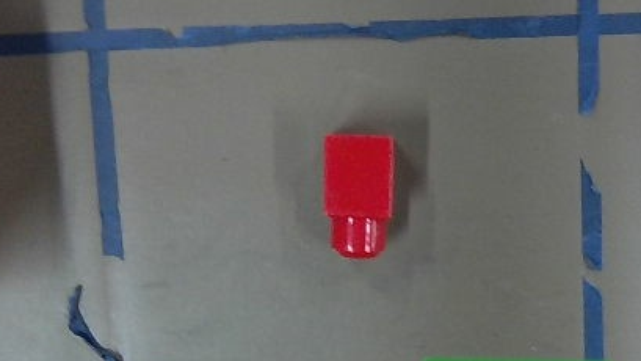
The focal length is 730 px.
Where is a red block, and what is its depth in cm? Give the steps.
Position in the image: (358, 159)
Opposite edges: (359, 135), (359, 258)
Size in pixels = 258 - 135 = 123 px
Physical size: about 5.6 cm
Depth = focal length * physical size / size in pixels = 730 * 5.6 / 123 = 33.2 cm
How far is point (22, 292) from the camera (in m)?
0.362
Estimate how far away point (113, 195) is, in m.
0.357
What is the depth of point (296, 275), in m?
0.363
